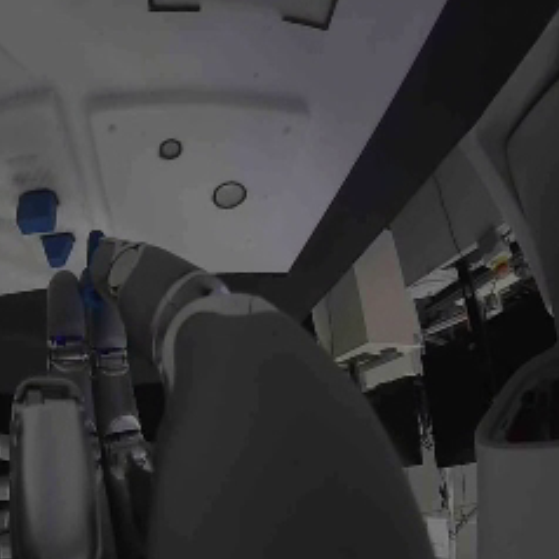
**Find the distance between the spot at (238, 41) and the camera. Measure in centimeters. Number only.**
13

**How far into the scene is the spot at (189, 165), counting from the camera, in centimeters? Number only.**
18

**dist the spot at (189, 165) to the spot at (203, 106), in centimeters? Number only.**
4

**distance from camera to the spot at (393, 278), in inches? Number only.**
64

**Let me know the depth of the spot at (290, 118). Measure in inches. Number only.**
7

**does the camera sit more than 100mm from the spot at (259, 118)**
yes

